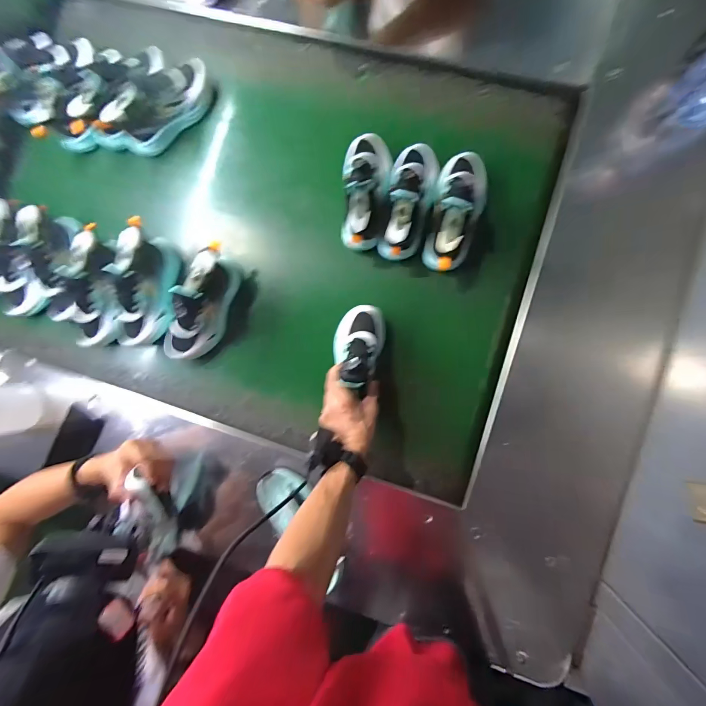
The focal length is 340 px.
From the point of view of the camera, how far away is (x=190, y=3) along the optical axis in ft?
2.260

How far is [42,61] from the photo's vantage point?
663 mm

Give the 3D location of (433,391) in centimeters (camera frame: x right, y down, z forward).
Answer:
(15.8, 7.3, 66.6)

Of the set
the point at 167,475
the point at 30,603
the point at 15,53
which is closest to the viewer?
the point at 30,603

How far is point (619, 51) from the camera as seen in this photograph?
639 mm

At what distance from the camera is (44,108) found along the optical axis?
0.635m

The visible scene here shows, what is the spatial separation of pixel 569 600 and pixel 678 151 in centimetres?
82.5

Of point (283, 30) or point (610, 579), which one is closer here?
point (610, 579)

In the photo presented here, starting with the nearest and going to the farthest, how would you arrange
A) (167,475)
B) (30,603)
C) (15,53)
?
(30,603) → (167,475) → (15,53)

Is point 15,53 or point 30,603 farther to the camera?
point 15,53

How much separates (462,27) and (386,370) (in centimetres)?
73.5

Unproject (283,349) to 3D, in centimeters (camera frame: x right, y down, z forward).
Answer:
(-13.8, -0.9, 68.8)

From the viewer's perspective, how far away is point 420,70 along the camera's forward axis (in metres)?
0.661

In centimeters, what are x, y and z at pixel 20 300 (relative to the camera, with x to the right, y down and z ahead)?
(-66.3, -10.6, 68.7)

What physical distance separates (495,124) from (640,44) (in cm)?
34.2

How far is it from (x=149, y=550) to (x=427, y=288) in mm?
654

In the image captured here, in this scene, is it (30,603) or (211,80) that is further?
(211,80)

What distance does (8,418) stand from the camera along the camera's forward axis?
0.747m

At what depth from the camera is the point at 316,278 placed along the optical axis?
69.3 cm

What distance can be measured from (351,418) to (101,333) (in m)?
0.531

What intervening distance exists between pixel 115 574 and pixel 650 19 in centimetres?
121.7

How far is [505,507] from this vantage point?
597 mm

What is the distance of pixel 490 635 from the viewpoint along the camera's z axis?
59.6 cm
